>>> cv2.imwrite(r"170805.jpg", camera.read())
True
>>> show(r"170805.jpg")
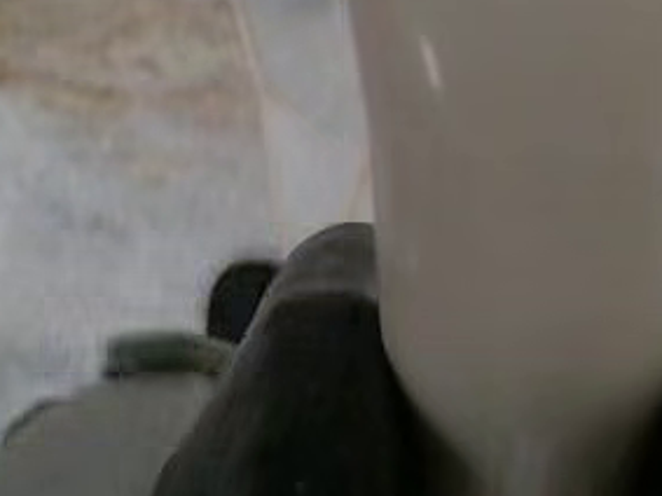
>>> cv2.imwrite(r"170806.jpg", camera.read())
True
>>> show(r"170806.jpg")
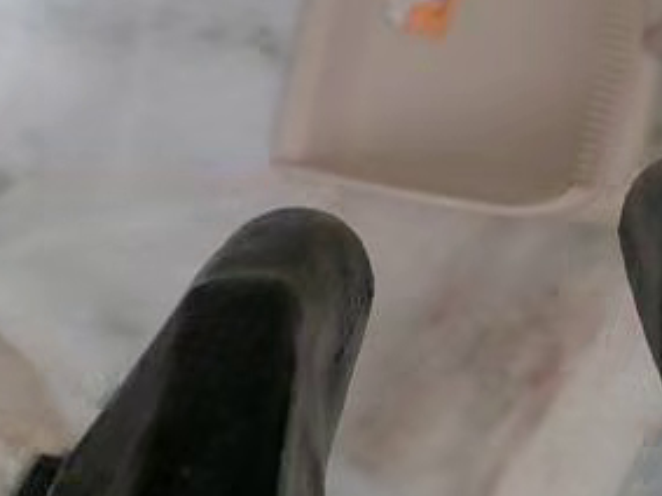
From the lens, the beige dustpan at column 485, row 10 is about 66 centimetres away.
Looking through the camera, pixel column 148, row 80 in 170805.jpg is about 65 centimetres away.
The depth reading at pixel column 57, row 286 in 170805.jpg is 67 centimetres.
